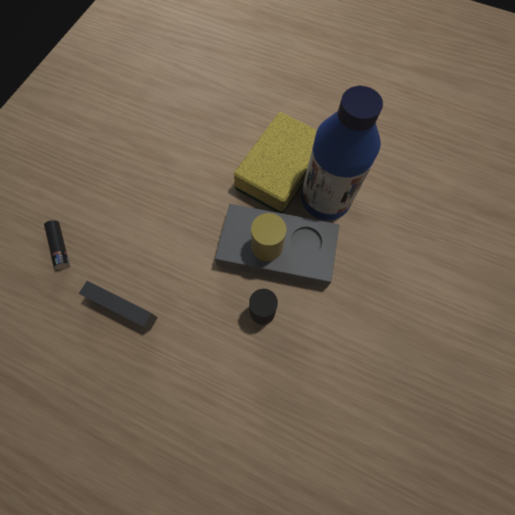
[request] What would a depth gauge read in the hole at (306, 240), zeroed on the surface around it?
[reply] 4 millimeters.
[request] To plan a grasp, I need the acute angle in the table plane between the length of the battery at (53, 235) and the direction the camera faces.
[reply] 23 degrees.
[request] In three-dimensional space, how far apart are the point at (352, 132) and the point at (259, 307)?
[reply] 157 millimeters.
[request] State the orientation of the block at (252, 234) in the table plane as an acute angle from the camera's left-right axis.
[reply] 12 degrees.
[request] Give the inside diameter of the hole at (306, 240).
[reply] 30 millimeters.
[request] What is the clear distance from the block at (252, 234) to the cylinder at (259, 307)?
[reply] 24 millimeters.
